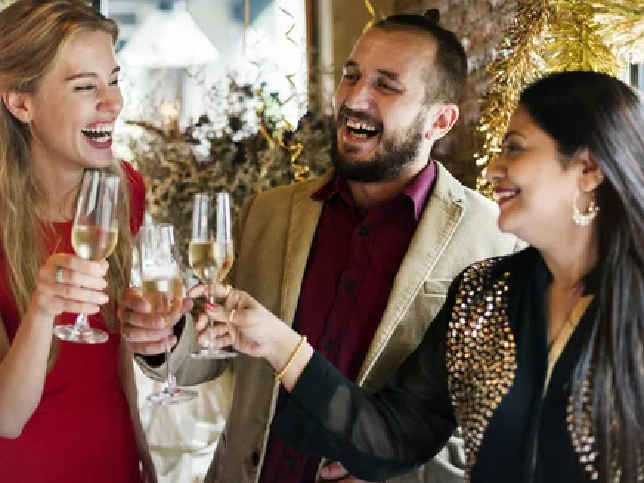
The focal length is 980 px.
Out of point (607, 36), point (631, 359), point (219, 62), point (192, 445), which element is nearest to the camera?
point (631, 359)

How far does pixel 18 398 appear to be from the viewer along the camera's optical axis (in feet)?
5.86

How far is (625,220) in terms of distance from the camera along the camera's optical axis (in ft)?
5.07

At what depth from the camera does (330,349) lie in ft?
6.56

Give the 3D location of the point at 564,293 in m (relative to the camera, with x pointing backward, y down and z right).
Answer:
(-1.64, 0.09, 0.41)

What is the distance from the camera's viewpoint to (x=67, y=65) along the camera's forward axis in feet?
6.58

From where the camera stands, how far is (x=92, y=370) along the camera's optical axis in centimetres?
204

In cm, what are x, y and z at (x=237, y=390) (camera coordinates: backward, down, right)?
(-213, 32, -18)

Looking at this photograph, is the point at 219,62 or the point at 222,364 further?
the point at 219,62

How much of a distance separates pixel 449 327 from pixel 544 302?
0.56ft

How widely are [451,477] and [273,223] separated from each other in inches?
26.2

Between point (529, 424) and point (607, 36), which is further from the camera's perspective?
point (607, 36)

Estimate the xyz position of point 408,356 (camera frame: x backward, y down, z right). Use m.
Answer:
(-1.85, 0.22, 0.16)

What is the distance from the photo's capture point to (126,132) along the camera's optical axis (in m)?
4.02

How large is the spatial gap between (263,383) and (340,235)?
36cm

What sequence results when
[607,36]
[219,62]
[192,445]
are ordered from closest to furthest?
[607,36] → [192,445] → [219,62]

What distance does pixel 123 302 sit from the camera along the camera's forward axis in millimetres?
1898

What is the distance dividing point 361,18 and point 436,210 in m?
2.87

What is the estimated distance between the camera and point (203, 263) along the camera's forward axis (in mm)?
1759

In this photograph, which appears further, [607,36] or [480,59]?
[480,59]

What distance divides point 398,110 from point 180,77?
9.01ft

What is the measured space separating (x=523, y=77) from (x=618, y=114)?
84cm

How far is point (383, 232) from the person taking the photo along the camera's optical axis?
6.89 feet
